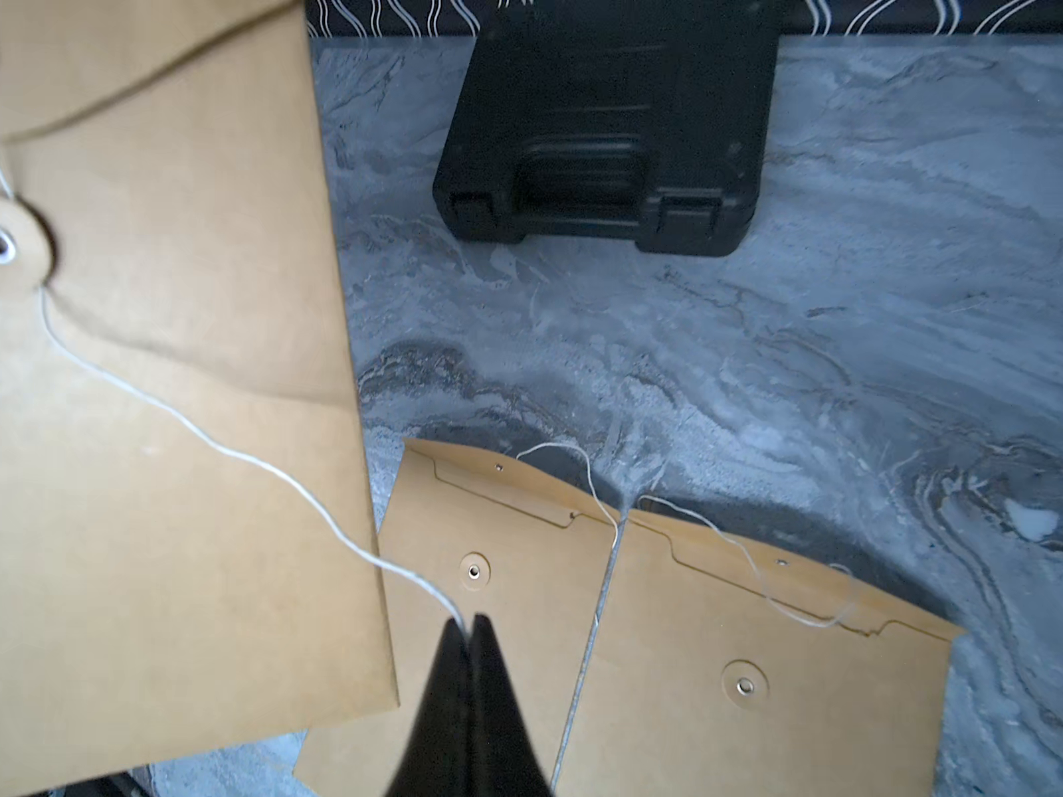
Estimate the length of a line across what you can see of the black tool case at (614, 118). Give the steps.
Actual span ≈ 22.8 cm
Edge pixels: (456, 108), (766, 129)
Span in pixels = √((766 - 456)² + (129 - 108)²) = 311 px
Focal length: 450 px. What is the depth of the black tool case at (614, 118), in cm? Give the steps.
Depth = focal length · actual span / span in pixels = 450 · 22.8 / 311 = 33.0 cm
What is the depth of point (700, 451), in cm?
30.6
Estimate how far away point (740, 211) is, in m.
0.288
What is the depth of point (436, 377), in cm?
38.3
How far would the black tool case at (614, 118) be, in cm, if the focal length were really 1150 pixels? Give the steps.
Depth = focal length · actual span / span in pixels = 1150 · 22.8 / 311 = 84.3 cm
